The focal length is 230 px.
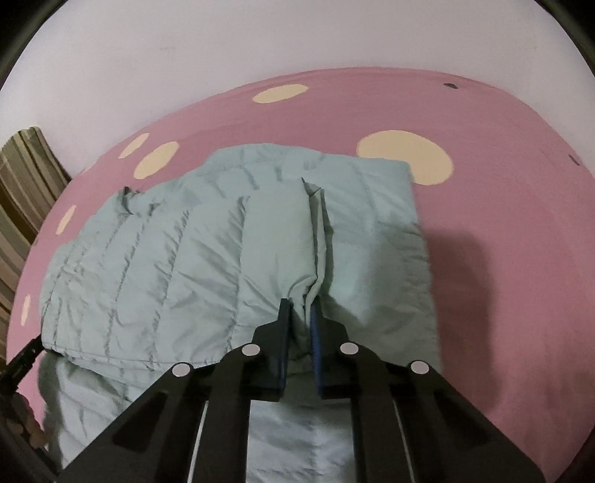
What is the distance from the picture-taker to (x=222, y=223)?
0.536ft

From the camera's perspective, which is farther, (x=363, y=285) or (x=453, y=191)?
(x=453, y=191)

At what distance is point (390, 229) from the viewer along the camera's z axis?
0.463 ft

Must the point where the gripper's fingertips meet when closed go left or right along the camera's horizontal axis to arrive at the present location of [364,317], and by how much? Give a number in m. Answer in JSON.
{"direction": "right", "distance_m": 0.033}

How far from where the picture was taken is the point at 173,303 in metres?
0.140

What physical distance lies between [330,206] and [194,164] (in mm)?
216

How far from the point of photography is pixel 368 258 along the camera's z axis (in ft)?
0.428

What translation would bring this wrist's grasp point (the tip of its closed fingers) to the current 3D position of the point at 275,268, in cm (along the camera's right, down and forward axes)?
(-1.6, -2.5, 0.3)

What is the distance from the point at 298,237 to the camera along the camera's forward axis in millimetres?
136

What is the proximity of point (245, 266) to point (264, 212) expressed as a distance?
0.040 metres

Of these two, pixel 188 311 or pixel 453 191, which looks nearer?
pixel 188 311

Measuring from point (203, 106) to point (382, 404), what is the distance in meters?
0.579

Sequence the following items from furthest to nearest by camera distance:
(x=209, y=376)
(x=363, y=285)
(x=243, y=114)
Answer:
(x=243, y=114)
(x=363, y=285)
(x=209, y=376)

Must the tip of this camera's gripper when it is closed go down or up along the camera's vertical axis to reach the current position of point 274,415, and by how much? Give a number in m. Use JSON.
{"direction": "down", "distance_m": 0.051}

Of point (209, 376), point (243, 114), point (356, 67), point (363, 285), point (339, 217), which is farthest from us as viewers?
point (356, 67)

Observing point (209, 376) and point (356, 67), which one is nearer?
point (209, 376)

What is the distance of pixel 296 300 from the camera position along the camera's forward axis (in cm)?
11.7

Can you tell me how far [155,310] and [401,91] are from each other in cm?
45.6

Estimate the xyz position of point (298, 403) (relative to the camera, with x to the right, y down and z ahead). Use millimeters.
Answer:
(-1, 79, 97)

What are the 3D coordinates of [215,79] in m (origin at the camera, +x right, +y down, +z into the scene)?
(-0.226, -0.449, 0.450)

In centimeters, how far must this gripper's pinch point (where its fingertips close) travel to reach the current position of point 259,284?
3.0

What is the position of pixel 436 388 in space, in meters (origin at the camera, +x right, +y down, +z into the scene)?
(0.043, 0.044, 0.052)

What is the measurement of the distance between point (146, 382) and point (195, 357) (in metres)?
0.051

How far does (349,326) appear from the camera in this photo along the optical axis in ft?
0.374

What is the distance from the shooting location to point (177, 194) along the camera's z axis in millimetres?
212

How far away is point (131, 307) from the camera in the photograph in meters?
0.144

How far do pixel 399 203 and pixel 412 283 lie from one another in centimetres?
6.0
